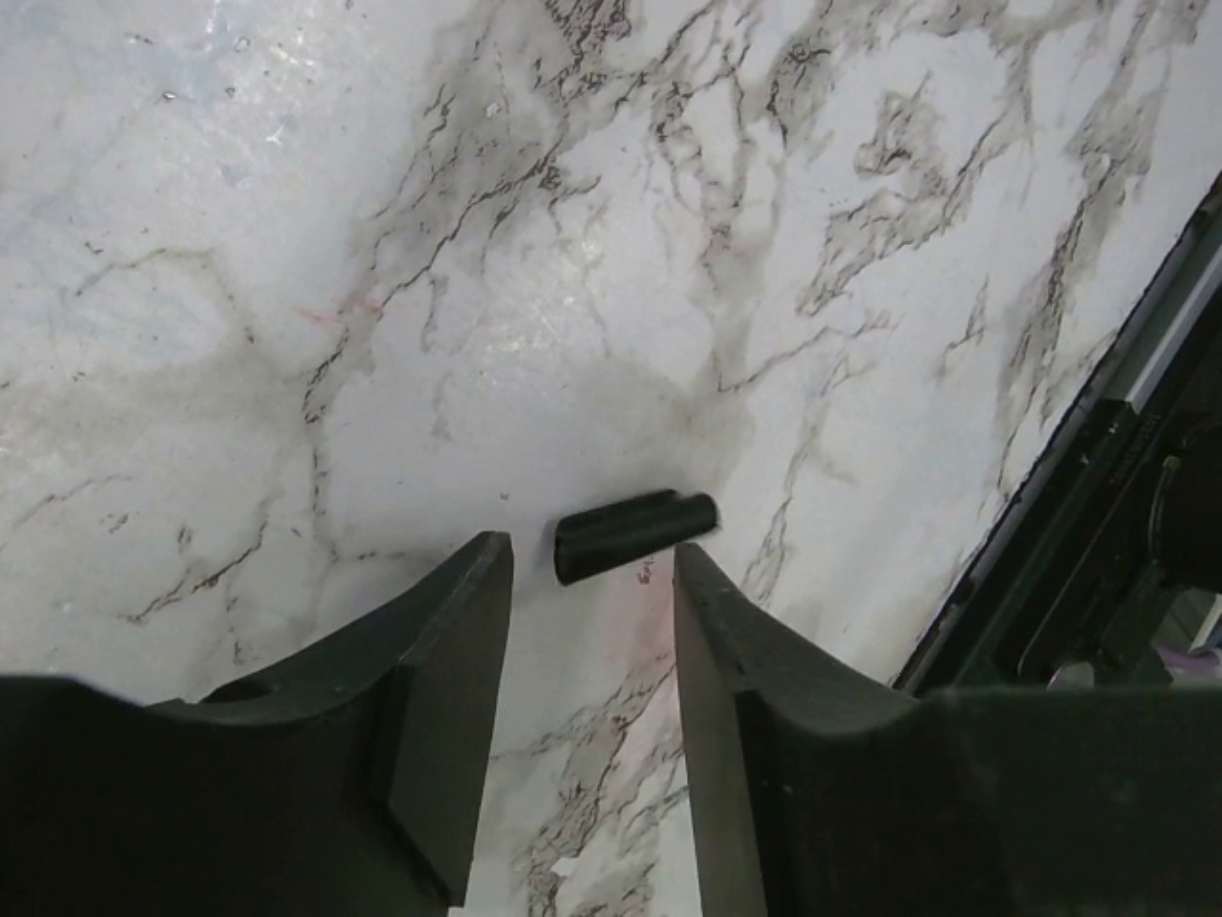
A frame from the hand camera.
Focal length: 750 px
### Find the true width of the small black cap.
1.4 centimeters.

### Of the marble table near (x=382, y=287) and the small black cap, which one is farther from the camera?
The small black cap.

